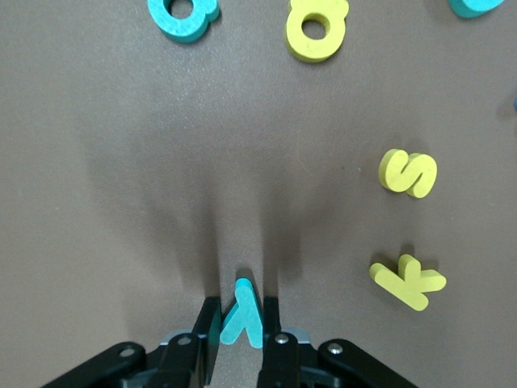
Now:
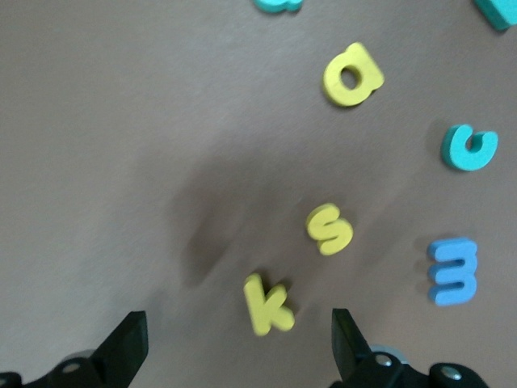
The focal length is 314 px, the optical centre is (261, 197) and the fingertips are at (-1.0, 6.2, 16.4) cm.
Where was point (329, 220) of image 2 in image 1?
[403, 164]
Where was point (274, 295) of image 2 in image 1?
[406, 268]
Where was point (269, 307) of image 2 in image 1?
[411, 281]
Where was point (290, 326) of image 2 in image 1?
[444, 282]
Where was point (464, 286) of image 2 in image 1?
out of view
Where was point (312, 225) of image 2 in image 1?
[391, 182]
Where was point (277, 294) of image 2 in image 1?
[409, 266]
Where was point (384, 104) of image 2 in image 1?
[364, 20]
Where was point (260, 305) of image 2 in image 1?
[402, 285]
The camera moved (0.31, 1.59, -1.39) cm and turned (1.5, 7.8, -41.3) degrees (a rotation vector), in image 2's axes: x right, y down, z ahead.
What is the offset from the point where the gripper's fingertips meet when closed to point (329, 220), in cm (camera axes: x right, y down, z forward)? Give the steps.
Same point in image 1: (403, 164)
Lens distortion: small
With the camera's turn undone = (403, 164) rotated by (-1.5, -7.8, 41.3) degrees = (342, 256)
Shift in y = 256 - 220 = 36 px
Pixels from centre = 256 - 197 = 59 px
Depth = (focal length * move down - pixels from centre * move ahead) / shift = (314 * 1.59 - 59 * (-1.39)) / 36 = (499.26 - (-82.01)) / 36 = 581.27 / 36 = 16.1 cm
Right of the camera = (x - centre x) * depth / focal length = (329 - 261) * 16.1 / 314 = 3.5 cm
Down from the camera = (y - centre y) * depth / focal length = (220 - 197) * 16.1 / 314 = 1.2 cm
From the fingertips = (right, down, depth) - fingertips = (3.5, 1.2, 16.1) - (-1.0, 6.2, 16.4) = (4.5, -5.0, -0.3) cm
Between the fingers? no
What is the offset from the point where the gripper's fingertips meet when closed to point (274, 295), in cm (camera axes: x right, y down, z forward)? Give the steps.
Same point in image 1: (406, 268)
Lens distortion: small
With the camera's turn undone = (406, 268) rotated by (-1.5, -7.8, 41.3) degrees = (280, 335)
Shift in y = 335 - 295 = 40 px
Pixels from centre = 335 - 197 = 138 px
Depth = (focal length * move down - pixels from centre * move ahead) / shift = (314 * 1.59 - 138 * (-1.39)) / 40 = (499.26 - (-191.82)) / 40 = 691.08 / 40 = 17.3 cm
Right of the camera = (x - centre x) * depth / focal length = (274 - 261) * 17.3 / 314 = 0.7 cm
Down from the camera = (y - centre y) * depth / focal length = (295 - 197) * 17.3 / 314 = 5.4 cm
From the fingertips = (right, down, depth) - fingertips = (0.7, 5.4, 17.3) - (-1.0, 6.2, 16.4) = (1.7, -0.8, 0.9) cm
Between the fingers? maybe
